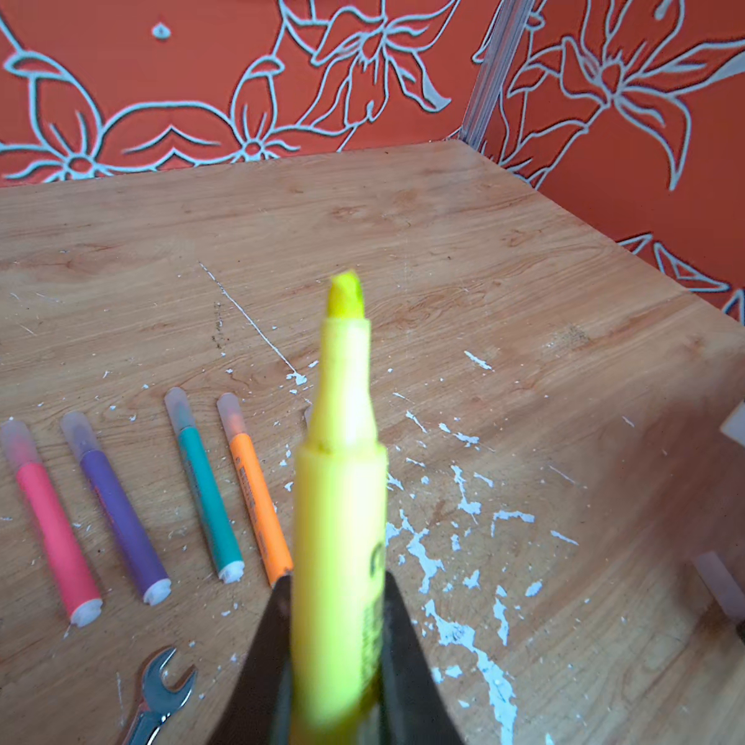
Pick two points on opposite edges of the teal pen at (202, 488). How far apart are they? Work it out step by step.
True span ≈ 13.4 cm
Opposite edges: (169, 390), (235, 581)
Apparent span = √((235 − 169)² + (581 − 390)²) = 202 px
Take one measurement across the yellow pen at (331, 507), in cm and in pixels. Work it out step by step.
True span ≈ 1.4 cm
Opposite edges: (294, 507), (385, 509)
Apparent span = √((385 − 294)² + (509 − 507)²) = 91 px
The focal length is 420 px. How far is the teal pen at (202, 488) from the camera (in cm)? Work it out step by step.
Distance from the camera = focal length × true span / apparent span = 420 × 13.4 / 202 = 27.9 cm
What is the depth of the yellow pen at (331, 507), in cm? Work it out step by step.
Distance from the camera = focal length × true span / apparent span = 420 × 1.4 / 91 = 6.5 cm
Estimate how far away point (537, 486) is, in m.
0.318
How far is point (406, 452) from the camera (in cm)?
32.0
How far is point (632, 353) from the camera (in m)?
0.442
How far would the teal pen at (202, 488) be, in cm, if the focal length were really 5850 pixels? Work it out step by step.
Distance from the camera = focal length × true span / apparent span = 5850 × 13.4 / 202 = 388.1 cm
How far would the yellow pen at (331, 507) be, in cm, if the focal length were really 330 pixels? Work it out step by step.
Distance from the camera = focal length × true span / apparent span = 330 × 1.4 / 91 = 5.1 cm
